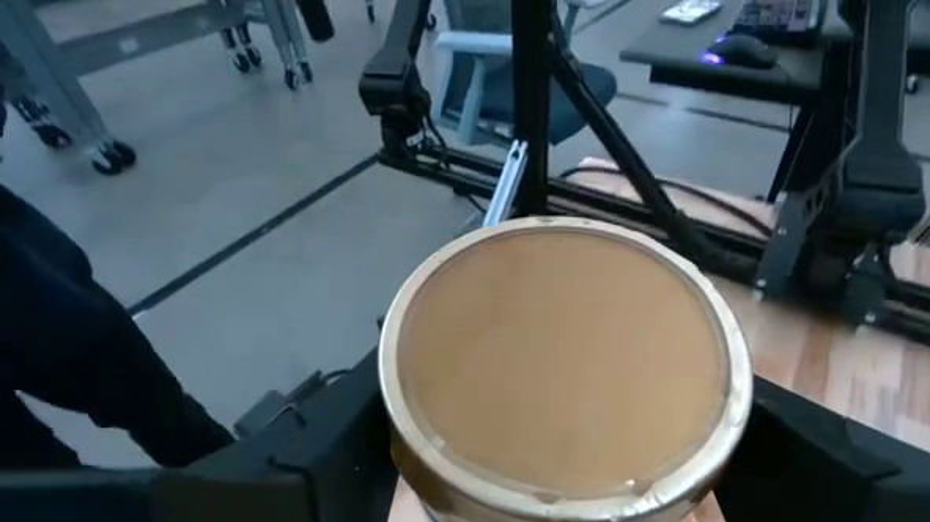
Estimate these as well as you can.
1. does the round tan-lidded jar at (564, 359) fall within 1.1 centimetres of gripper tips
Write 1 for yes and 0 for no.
0
